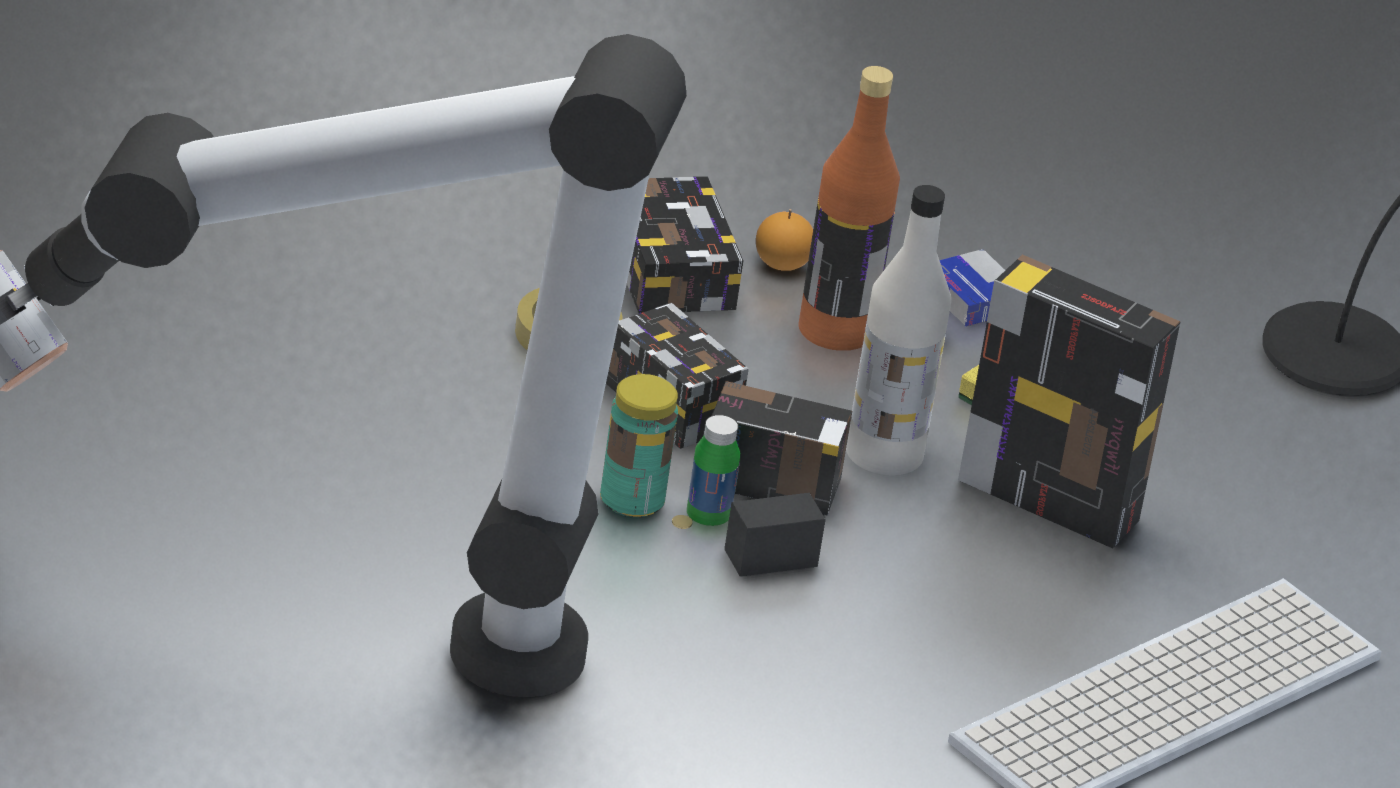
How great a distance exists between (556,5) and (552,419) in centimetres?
120.8

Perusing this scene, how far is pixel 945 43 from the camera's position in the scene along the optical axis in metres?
5.946

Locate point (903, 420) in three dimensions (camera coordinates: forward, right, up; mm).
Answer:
(5250, 194, -25)

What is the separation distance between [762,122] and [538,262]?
1.244 feet

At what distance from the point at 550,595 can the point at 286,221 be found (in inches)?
30.85

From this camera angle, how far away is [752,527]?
5097 mm

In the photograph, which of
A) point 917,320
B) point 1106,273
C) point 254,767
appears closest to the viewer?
point 254,767

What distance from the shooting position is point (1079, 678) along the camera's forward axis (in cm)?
503.6

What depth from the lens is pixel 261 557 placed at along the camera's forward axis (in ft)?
16.618

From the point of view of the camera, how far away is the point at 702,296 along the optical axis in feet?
17.925

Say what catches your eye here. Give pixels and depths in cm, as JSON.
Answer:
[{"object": "keyboard", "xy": [1168, 694], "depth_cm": 503.2}]

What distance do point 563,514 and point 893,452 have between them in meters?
0.518

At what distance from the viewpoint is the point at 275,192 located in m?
4.660

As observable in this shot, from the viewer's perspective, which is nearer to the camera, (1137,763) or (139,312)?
(1137,763)

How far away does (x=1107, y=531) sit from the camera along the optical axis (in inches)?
205.77

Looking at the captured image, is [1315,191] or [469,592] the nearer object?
[469,592]

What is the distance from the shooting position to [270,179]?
4655 mm

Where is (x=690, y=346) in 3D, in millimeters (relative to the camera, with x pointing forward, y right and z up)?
(5296, -9, 46)
